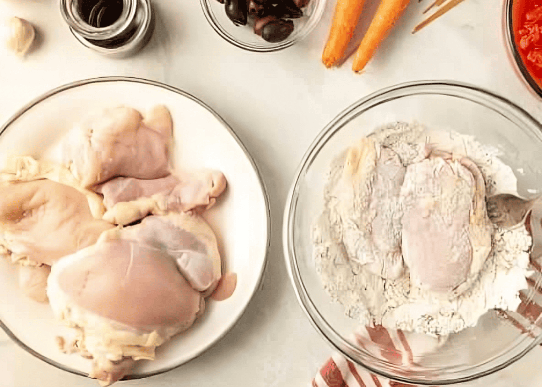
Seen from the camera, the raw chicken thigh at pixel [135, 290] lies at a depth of 66.4 cm.
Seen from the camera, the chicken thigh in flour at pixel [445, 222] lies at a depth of 67.6 cm.
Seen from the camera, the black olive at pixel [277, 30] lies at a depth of 69.4 cm.
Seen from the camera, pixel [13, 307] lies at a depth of 69.8 cm.
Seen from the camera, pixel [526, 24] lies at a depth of 70.5 cm.
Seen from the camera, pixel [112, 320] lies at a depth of 66.2 cm.
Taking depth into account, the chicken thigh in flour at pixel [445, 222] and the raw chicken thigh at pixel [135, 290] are 23.6 cm apart.
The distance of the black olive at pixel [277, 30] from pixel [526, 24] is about 19.5 cm.
